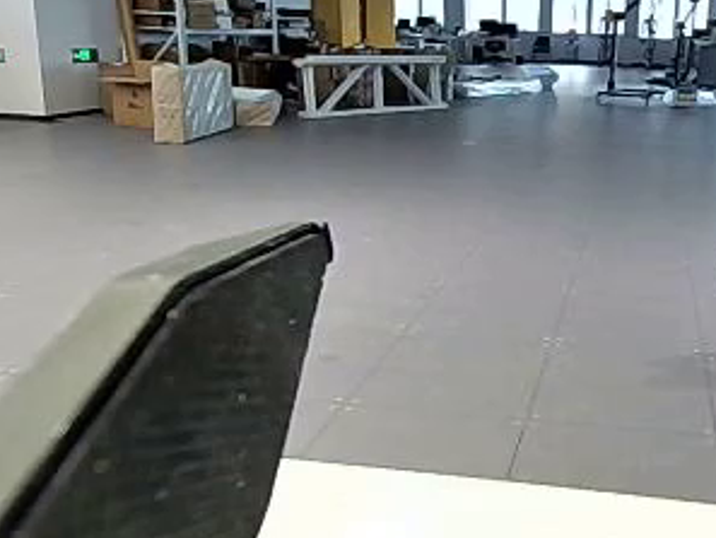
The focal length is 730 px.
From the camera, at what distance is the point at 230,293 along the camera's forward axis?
0.082m

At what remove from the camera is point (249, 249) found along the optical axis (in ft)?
0.289

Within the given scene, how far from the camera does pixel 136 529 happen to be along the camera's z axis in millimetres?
71

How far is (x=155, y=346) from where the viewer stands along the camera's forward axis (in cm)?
7.2

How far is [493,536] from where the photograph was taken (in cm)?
40.6

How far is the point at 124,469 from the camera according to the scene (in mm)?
69

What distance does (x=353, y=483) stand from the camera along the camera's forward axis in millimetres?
464
